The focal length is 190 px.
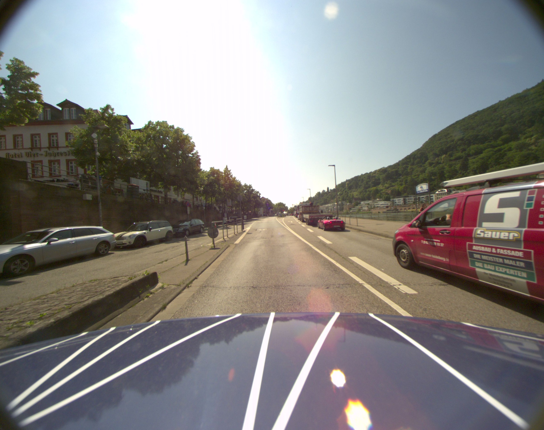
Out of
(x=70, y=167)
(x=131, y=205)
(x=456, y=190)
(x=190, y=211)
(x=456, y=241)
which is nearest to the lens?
(x=456, y=241)

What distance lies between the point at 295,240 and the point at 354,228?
7192mm

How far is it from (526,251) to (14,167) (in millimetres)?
16229

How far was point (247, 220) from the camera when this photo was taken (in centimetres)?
4280

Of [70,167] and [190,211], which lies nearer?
[190,211]

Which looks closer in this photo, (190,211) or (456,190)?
(456,190)

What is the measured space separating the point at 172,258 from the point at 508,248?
31.8 feet

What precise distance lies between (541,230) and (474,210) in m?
0.88

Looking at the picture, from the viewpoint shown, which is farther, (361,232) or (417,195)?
(417,195)

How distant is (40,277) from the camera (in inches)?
252

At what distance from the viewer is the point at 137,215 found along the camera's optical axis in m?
14.6

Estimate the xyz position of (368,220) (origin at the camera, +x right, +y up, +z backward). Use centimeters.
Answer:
(1168, -44, -2337)

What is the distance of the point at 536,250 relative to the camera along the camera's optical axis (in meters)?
2.37

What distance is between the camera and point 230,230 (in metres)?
20.8

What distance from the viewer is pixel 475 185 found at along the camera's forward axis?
11.2ft

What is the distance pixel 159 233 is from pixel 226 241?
14.4 ft

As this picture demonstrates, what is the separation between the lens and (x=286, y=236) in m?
13.6

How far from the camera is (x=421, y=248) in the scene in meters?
4.34

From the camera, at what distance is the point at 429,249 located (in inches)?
161

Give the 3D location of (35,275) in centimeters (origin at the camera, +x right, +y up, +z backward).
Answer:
(-815, -201, -656)

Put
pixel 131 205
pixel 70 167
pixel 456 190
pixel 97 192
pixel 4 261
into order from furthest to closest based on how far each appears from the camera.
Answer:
pixel 70 167 → pixel 131 205 → pixel 97 192 → pixel 4 261 → pixel 456 190

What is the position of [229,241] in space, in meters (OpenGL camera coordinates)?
(-2.84, -1.61, -12.48)

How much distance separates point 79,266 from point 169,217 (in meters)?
11.2
